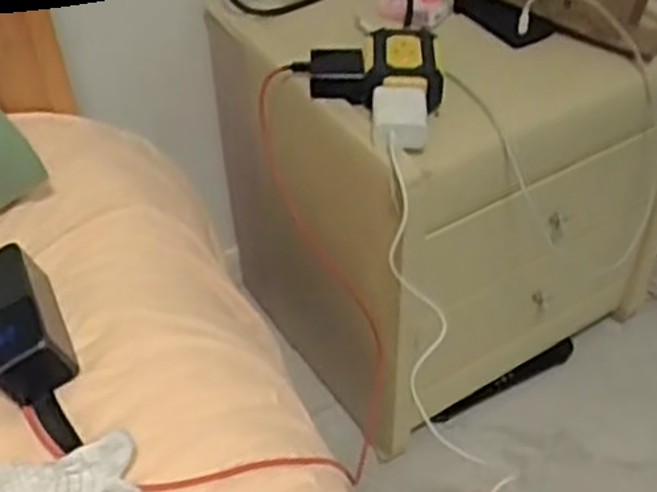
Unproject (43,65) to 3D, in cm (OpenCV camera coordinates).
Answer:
(-28.0, -17.7, 89.2)

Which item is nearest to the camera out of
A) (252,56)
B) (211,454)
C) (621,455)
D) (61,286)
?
(211,454)

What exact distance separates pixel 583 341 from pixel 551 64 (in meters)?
0.478

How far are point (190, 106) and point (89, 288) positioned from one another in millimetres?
491

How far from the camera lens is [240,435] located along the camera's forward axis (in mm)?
667

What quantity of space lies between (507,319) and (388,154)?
386 millimetres

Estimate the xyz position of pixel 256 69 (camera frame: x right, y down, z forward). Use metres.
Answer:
(-0.082, -0.202, 1.022)

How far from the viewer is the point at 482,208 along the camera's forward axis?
0.944 meters

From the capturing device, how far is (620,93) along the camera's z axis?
1.000m

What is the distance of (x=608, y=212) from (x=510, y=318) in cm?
18.5

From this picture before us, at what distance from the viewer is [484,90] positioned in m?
1.023

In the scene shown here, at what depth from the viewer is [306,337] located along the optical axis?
127.0cm

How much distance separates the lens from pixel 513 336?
1169mm

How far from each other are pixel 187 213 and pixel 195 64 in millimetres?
343

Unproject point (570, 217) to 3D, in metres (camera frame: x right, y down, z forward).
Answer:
(0.291, -0.035, 1.046)

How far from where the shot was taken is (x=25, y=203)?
0.806m

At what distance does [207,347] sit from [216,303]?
9.5cm

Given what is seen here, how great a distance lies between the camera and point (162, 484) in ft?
2.040

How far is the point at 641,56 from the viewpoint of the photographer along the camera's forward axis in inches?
38.38

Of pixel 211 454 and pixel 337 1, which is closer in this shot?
pixel 211 454

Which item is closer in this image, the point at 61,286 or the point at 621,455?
the point at 61,286

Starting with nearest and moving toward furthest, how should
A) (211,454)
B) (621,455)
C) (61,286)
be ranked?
(211,454) → (61,286) → (621,455)

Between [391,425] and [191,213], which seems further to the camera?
[391,425]
